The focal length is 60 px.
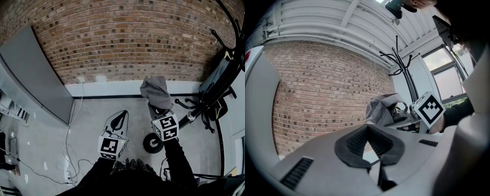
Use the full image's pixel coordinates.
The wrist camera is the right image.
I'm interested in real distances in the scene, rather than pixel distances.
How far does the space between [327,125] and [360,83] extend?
35.00 inches

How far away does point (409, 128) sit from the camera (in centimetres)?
13.9

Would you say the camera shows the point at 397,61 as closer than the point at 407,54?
Yes

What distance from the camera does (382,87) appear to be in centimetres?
146.5

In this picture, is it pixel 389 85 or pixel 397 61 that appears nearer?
pixel 397 61

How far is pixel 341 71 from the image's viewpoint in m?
0.92

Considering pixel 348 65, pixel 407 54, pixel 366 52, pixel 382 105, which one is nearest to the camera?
pixel 382 105

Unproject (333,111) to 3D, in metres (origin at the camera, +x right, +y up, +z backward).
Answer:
(-0.466, -0.197, -0.726)

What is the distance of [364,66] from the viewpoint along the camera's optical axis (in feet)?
4.22

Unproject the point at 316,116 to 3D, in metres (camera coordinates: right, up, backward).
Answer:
(-0.649, -0.252, -0.583)

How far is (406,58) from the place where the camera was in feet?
4.90

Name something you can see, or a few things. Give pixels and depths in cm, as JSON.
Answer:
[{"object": "cap", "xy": [380, 109], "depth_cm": 19.6}]

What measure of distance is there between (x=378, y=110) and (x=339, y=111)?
737 millimetres

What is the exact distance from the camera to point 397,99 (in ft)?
0.61

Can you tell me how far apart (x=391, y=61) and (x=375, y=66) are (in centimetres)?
61.6

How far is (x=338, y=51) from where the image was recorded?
0.98 m

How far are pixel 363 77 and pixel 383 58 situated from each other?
0.94m

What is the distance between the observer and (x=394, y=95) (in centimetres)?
19.8
